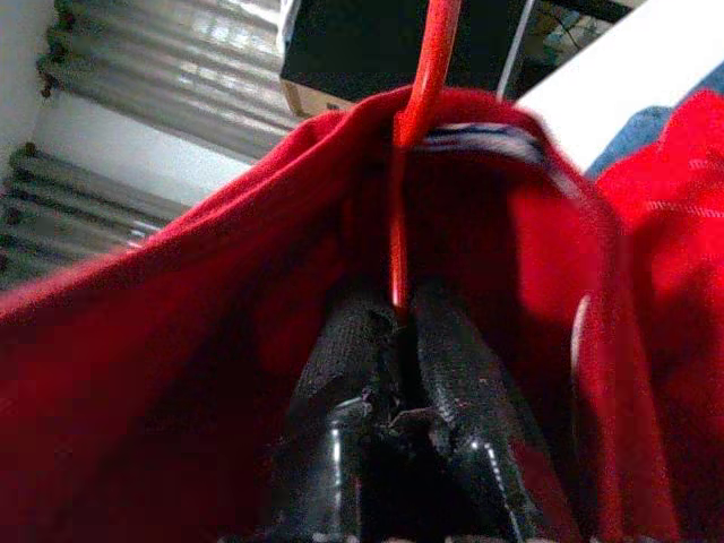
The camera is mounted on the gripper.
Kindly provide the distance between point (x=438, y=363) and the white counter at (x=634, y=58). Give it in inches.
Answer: Looks like 15.3 inches.
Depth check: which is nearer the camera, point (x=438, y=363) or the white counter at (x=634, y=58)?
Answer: Point (x=438, y=363).
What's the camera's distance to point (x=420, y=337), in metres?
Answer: Somewhere near 0.069 metres.
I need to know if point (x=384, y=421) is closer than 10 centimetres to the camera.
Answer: yes
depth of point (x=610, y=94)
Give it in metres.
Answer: 0.370 metres.
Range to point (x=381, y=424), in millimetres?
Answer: The depth is 58 millimetres.
